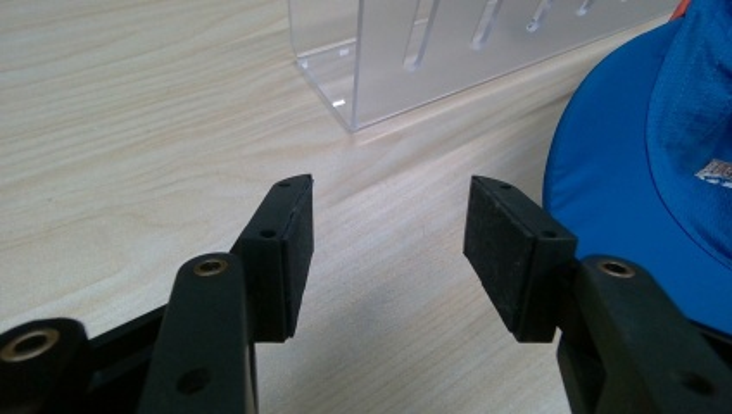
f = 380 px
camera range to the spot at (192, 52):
0.207 metres
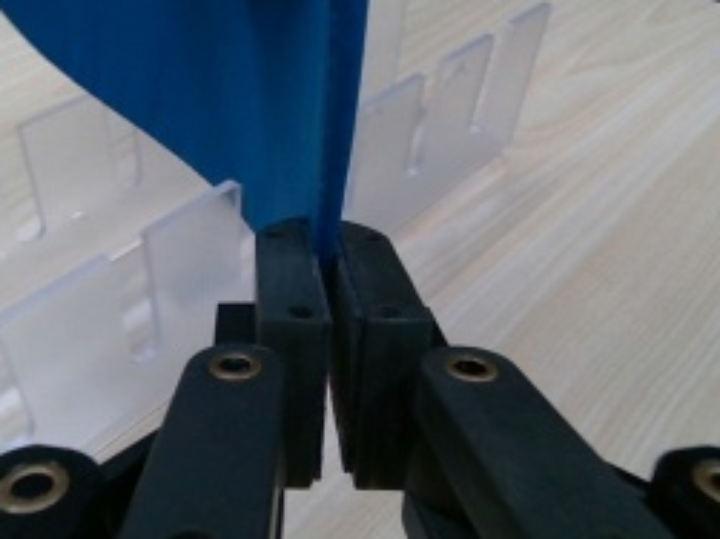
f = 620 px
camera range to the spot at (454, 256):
0.241 metres
